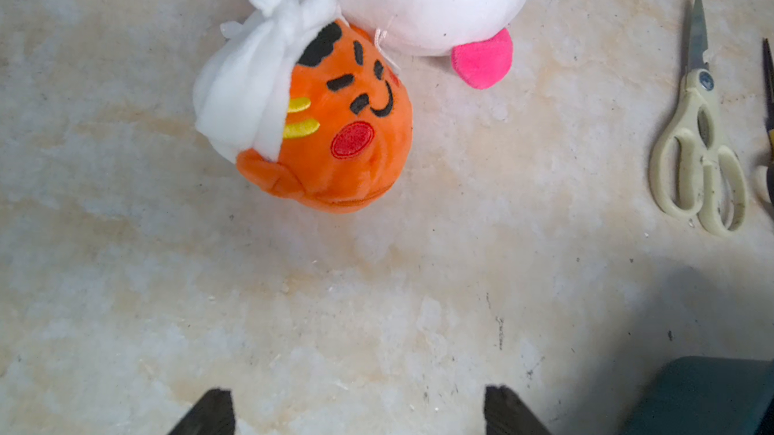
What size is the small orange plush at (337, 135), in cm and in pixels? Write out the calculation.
Real size ≈ 6.8 cm
Edge pixels: (297, 199), (384, 61)
Apparent size = √((384 - 297)² + (199 - 61)²) = 163 px
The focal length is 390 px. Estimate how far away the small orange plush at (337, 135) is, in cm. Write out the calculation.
Depth = focal length · real size / apparent size = 390 · 6.8 / 163 = 16.3 cm
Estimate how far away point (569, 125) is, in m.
0.266
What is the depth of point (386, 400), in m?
0.193
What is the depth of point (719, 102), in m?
0.322
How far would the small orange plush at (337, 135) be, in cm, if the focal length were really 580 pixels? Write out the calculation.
Depth = focal length · real size / apparent size = 580 · 6.8 / 163 = 24.2 cm
